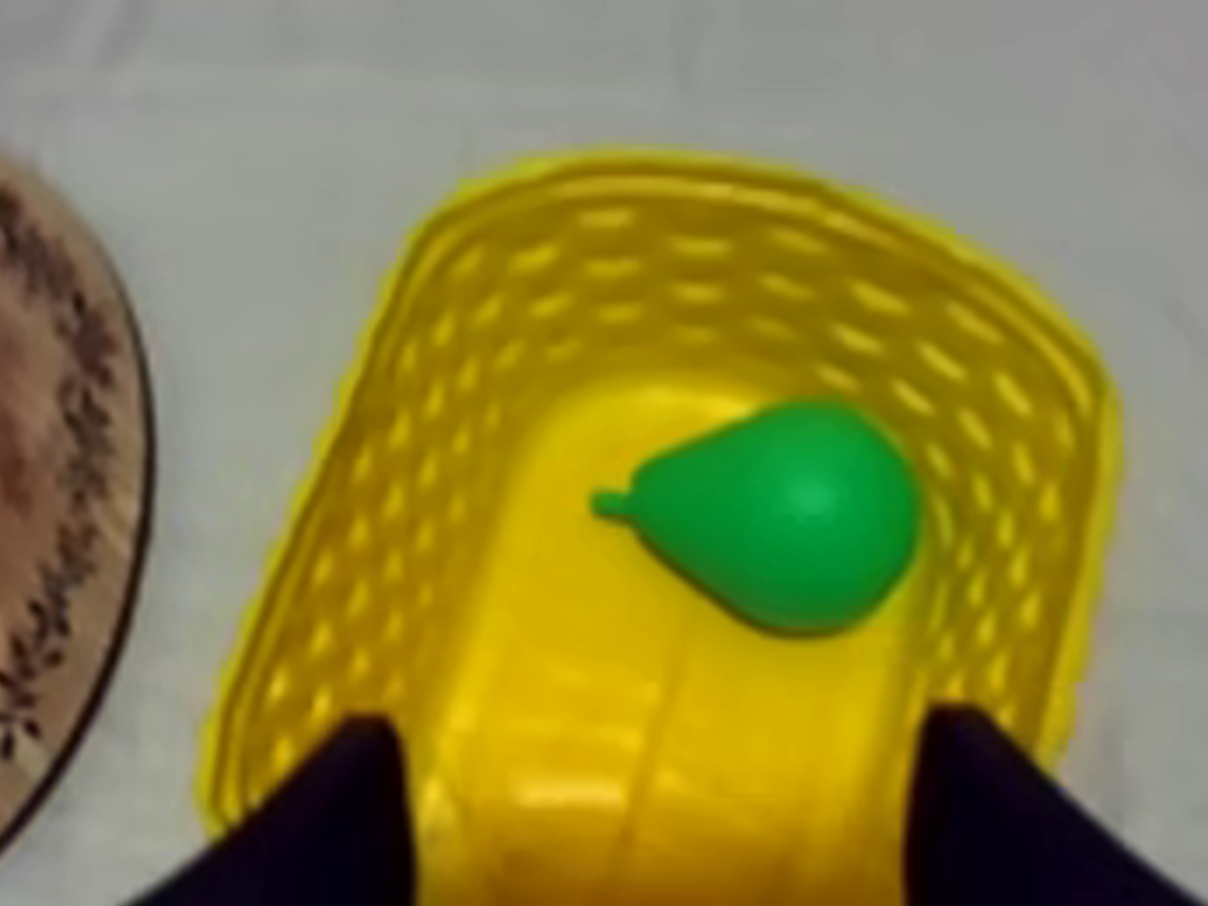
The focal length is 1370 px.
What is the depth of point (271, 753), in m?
0.300
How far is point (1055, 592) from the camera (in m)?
0.319
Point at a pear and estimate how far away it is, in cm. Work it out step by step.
Position in the image: (768, 505)
Opposite edges: (694, 438), (895, 583)
Span in pixels = √((895 − 694)² + (583 − 438)²) = 248 px
Physical span ≈ 6.7 cm
Depth = focal length × physical span ÷ span in pixels = 1370 × 6.7 ÷ 248 = 37.0 cm
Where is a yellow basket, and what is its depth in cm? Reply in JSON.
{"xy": [639, 292], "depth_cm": 37.5}
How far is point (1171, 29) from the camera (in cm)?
48.5
